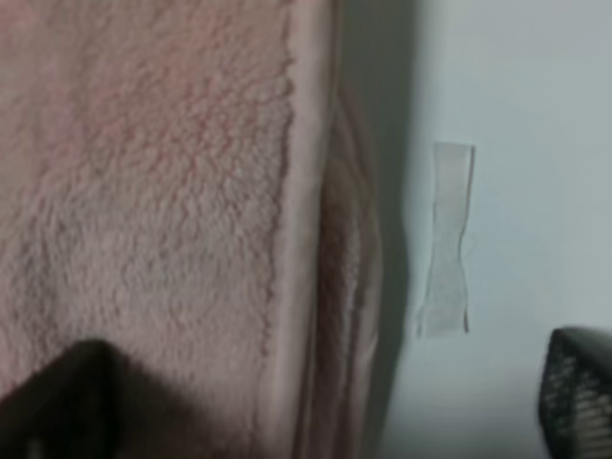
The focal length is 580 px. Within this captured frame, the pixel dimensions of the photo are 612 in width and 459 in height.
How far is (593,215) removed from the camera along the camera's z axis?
0.118m

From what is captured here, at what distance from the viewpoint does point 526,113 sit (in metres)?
0.117

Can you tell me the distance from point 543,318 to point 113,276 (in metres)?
0.086

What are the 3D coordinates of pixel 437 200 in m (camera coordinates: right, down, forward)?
(0.027, -0.007, 0.122)

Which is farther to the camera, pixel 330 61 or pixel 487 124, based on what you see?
pixel 487 124

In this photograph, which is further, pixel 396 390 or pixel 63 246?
pixel 396 390

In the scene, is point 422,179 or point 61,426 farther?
point 422,179

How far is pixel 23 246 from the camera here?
10.6 centimetres

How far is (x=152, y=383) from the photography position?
0.344ft

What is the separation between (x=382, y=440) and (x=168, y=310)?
59mm

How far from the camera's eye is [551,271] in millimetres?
120

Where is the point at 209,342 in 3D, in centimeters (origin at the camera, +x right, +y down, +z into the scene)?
(-1.7, 1.9, 10.2)

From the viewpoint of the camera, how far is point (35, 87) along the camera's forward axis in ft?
0.336

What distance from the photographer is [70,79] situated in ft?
0.330

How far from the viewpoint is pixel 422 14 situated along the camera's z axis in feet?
0.385

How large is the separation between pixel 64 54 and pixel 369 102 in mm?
58

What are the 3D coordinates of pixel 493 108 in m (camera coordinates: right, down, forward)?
(0.037, -0.025, 0.118)

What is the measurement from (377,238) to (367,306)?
0.044 ft

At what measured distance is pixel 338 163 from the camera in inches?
4.16

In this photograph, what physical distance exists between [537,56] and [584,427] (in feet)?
0.228

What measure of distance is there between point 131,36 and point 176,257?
0.125 ft
